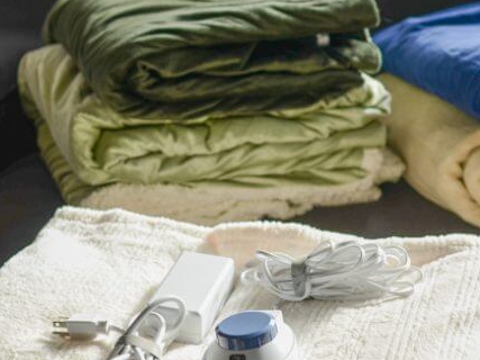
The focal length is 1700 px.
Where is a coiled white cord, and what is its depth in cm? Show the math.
Location: (336, 272)
Edges: (240, 277), (419, 270)
Size in the image = √((419 - 240)² + (277 - 270)²) = 179 px
Actual size ≈ 19.4 cm
Depth = focal length · actual size / size in the image = 1700 · 19.4 / 179 = 184.2 cm
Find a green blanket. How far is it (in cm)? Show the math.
Location: (193, 143)
Edges: (38, 126), (382, 146)
Size in the image = √((382 - 38)² + (146 - 126)²) = 345 px
Actual size ≈ 43.8 cm
Depth = focal length · actual size / size in the image = 1700 · 43.8 / 345 = 215.8 cm
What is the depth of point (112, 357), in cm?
171.7
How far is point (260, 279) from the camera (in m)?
1.844
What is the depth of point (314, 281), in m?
1.821
